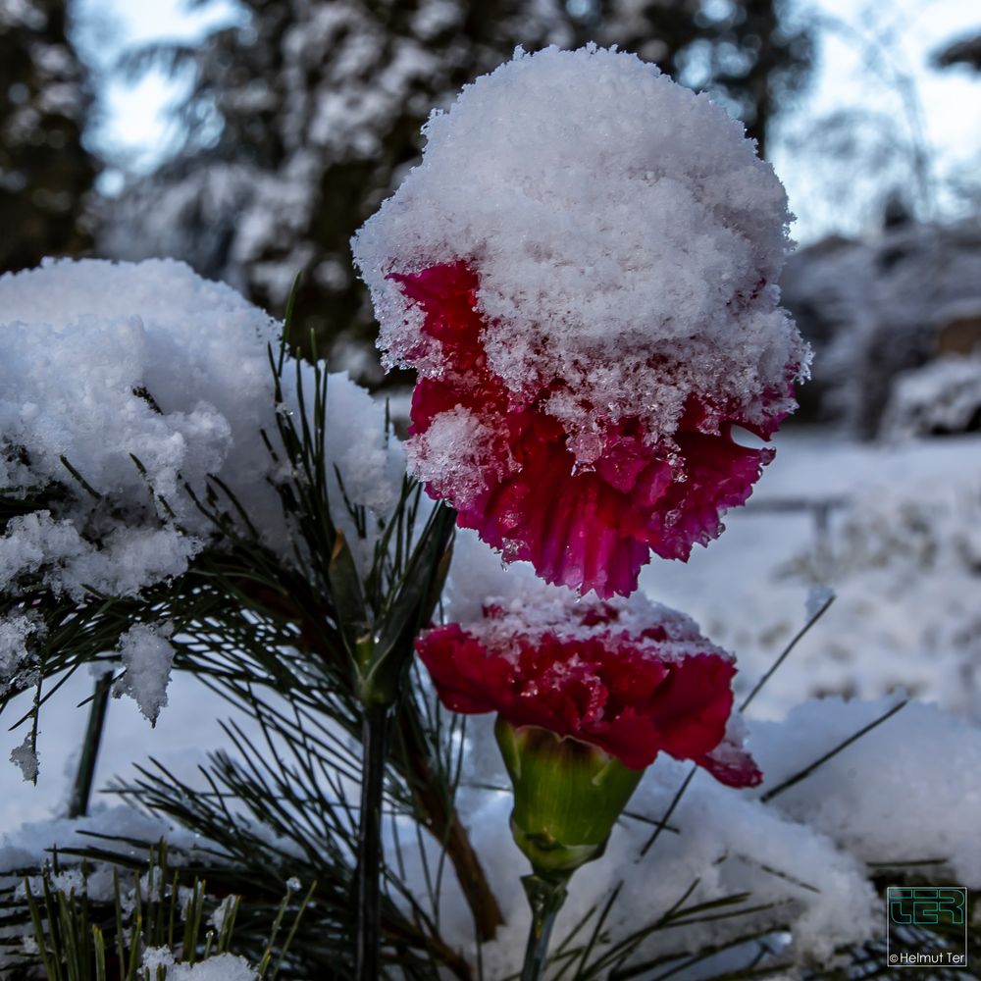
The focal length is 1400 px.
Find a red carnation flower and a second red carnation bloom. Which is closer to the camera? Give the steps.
Red carnation flower: pixel (560, 467), depth ≈ 20.1 cm
Second red carnation bloom: pixel (596, 684), depth ≈ 22.5 cm
Compare the depths: 20.1 < 22.5
Closer to the camera: red carnation flower
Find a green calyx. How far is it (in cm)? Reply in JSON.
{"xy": [561, 797], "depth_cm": 23.0}
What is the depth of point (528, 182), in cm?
19.9
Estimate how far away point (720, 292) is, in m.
0.195
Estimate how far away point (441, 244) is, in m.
0.202
